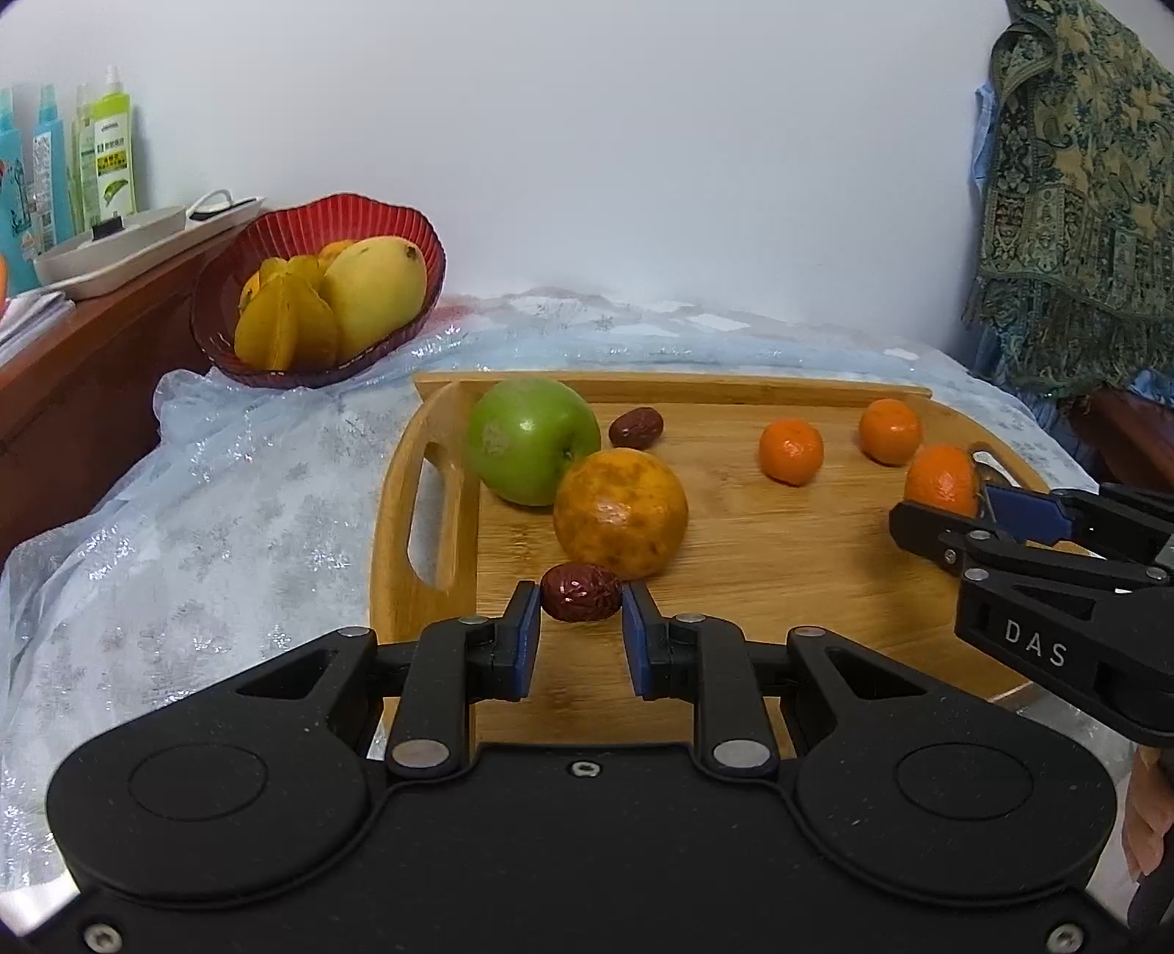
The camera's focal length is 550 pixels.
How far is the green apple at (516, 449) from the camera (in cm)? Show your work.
Real span ~ 5.6 cm
Opposite edges: (486, 484), (571, 388)
Span in pixels = sqrt((571 - 486)**2 + (484 - 388)**2) = 128 px
Distance from the camera = focal length * real span / span in pixels = 550 * 5.6 / 128 = 24.1 cm
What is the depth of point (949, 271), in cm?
62.0
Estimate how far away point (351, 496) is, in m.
0.264
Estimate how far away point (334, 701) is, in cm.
6.8
